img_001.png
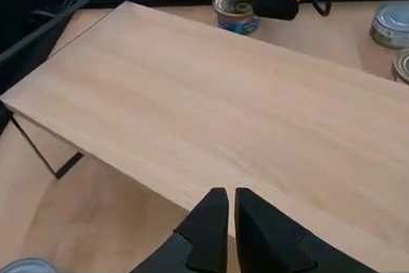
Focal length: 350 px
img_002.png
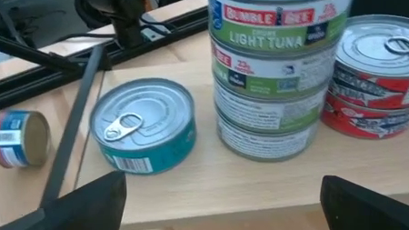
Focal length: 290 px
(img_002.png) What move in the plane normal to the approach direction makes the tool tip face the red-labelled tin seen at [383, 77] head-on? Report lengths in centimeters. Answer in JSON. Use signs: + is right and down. {"right_cm": 11.3, "down_cm": -2.2}
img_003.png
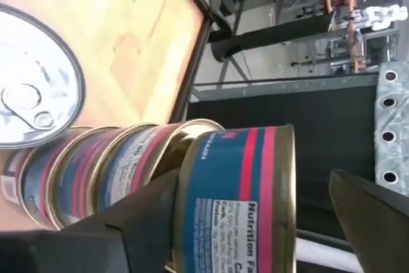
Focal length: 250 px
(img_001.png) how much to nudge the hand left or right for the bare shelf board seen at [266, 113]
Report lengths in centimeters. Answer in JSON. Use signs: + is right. {"right_cm": 5.0}
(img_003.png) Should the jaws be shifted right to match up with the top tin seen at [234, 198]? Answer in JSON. {"estimate": false}
